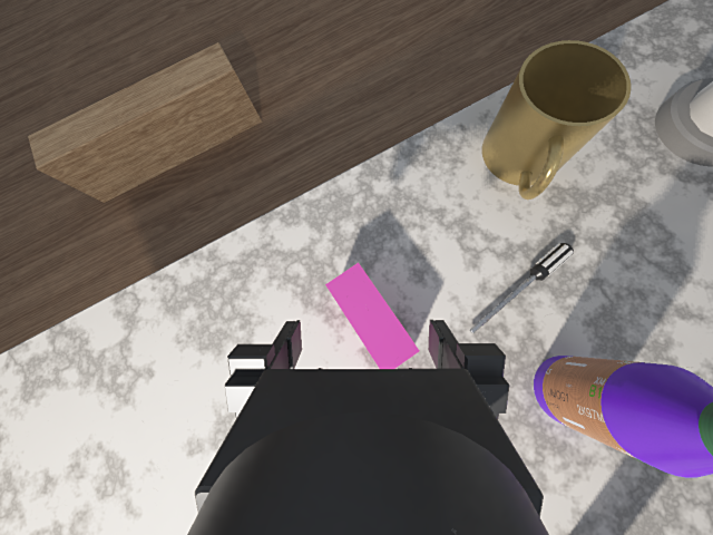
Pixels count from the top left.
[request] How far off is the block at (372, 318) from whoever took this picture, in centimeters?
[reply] 23 cm
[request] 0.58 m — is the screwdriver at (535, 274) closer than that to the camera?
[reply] yes
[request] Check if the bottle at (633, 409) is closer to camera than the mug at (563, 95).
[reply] yes
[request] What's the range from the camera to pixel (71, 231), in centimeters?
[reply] 137 cm
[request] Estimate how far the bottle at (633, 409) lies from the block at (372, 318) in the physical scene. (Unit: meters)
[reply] 0.16 m
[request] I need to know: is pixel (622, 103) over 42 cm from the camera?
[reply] no
